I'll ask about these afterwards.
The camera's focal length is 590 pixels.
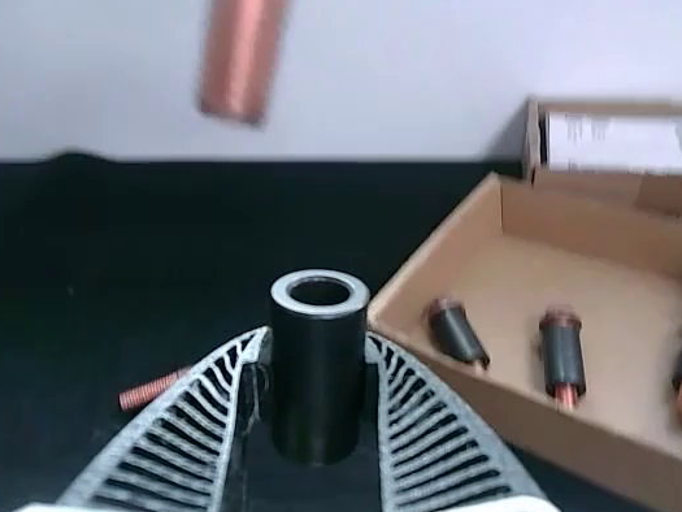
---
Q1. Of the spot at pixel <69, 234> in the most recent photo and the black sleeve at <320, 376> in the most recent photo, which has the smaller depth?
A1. It looks like the black sleeve at <320, 376> in the most recent photo is nearer.

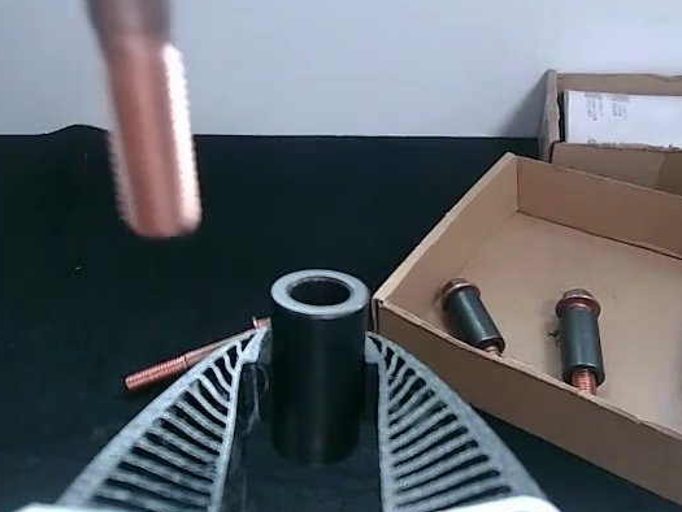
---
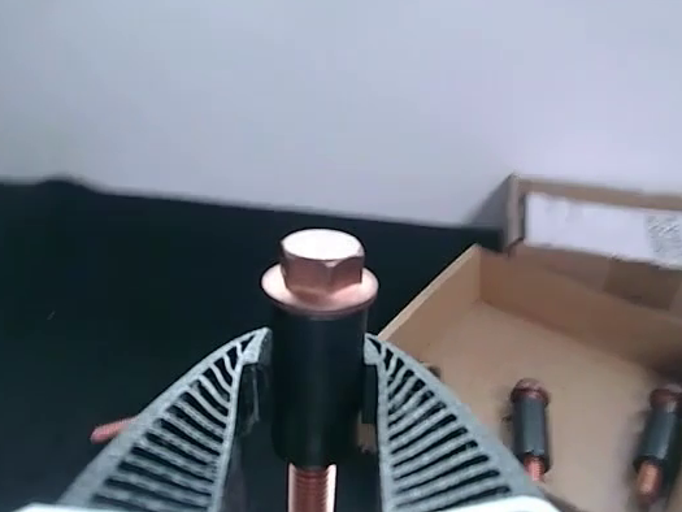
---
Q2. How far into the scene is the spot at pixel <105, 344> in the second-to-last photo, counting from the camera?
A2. It's 32.4 cm away.

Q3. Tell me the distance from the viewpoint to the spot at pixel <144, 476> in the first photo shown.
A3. Estimated at 8.9 cm.

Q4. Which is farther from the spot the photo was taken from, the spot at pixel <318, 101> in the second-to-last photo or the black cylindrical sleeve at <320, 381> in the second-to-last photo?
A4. The spot at pixel <318, 101> in the second-to-last photo is further.

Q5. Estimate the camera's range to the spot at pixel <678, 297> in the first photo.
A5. Roughly 32.8 cm.

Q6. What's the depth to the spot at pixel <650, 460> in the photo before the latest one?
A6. I'd say 22.6 cm.

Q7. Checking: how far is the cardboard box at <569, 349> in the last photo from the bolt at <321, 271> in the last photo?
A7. I get 29.8 cm.

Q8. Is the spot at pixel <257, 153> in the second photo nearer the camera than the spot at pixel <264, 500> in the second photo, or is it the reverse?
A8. The spot at pixel <264, 500> in the second photo is nearer the lens.

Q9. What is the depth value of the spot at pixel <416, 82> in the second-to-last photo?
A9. Roughly 44.5 cm from the viewpoint.

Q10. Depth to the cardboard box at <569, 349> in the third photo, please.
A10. Around 36.7 cm.

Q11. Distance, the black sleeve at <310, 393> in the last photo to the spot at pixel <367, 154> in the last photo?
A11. 37.6 cm

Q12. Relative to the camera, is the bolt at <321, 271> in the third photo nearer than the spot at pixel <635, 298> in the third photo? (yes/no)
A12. Yes

